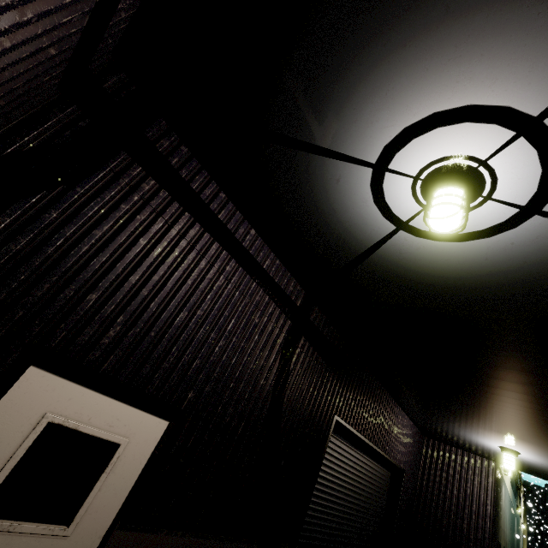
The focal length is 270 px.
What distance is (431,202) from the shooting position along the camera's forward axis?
2221 millimetres

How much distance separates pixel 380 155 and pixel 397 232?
87 cm

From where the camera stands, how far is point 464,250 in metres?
2.60

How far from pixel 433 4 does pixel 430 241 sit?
5.89 feet

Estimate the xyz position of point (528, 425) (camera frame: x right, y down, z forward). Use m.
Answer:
(4.76, 2.83, 5.12)

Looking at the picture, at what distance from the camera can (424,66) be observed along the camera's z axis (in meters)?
1.65

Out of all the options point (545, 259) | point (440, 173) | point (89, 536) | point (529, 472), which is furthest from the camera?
point (529, 472)

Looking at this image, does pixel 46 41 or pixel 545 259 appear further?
pixel 545 259

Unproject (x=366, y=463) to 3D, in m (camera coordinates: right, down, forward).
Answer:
(2.38, 4.86, 7.02)

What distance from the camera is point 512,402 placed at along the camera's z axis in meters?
4.69

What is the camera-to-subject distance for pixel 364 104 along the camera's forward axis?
1.96 metres

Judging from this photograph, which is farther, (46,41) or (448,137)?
(448,137)

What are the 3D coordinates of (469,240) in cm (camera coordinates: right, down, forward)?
(177, -31, 248)

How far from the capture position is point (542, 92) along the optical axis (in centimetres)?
153

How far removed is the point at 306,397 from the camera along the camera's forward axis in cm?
470

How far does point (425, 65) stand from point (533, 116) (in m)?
0.70

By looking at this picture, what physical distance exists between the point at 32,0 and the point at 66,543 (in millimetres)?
3789

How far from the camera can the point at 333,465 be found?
5859 mm

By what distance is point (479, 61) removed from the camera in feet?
5.04

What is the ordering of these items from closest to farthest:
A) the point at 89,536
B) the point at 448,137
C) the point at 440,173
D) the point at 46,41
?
1. the point at 46,41
2. the point at 448,137
3. the point at 440,173
4. the point at 89,536

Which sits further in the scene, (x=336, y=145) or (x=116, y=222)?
(x=116, y=222)

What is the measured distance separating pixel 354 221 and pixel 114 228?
237cm

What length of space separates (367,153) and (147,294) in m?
2.44
